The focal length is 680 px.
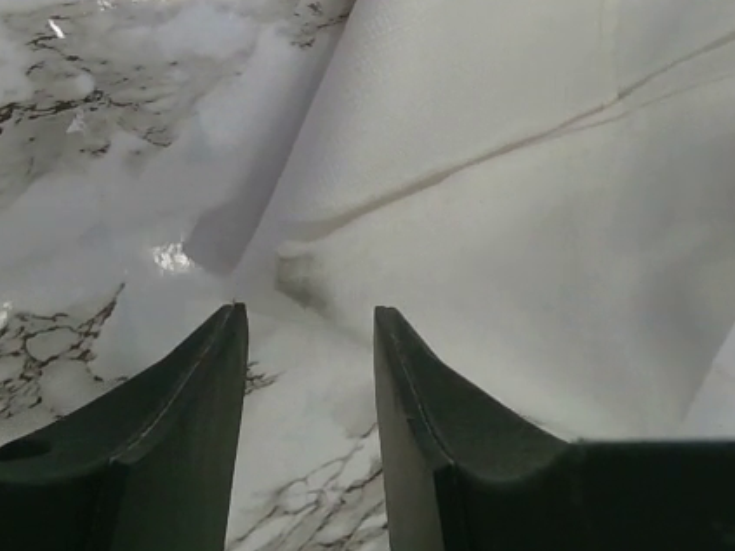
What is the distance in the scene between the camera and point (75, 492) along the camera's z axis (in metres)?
0.05

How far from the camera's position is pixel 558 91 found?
22.4cm

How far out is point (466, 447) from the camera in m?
0.08

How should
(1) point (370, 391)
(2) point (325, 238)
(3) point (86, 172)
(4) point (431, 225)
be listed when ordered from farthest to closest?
1. (1) point (370, 391)
2. (4) point (431, 225)
3. (2) point (325, 238)
4. (3) point (86, 172)

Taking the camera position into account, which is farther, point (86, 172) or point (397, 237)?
point (397, 237)

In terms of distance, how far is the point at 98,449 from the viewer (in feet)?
0.24

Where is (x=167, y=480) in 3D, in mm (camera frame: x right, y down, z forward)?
(-24, 24, 82)

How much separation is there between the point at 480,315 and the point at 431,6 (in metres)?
0.10

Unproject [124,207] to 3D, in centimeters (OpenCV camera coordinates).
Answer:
(-6.2, -1.7, 17.1)

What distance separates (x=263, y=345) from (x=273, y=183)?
50 millimetres

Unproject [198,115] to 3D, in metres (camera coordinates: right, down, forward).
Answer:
(-0.044, -0.041, 0.172)

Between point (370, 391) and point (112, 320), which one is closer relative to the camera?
point (112, 320)

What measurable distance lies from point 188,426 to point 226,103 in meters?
0.11

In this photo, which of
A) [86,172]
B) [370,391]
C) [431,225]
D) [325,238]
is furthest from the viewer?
[370,391]

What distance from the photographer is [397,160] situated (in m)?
0.19

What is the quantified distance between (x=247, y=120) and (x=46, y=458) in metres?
0.12

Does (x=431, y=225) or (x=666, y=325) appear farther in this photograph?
(x=666, y=325)

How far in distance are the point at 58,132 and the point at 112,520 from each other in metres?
0.12

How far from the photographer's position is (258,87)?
0.18m

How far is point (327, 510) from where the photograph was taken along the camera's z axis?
0.805ft

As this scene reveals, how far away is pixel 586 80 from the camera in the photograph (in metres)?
0.23

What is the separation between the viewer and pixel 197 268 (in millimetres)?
187

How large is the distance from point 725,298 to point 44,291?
0.879 feet
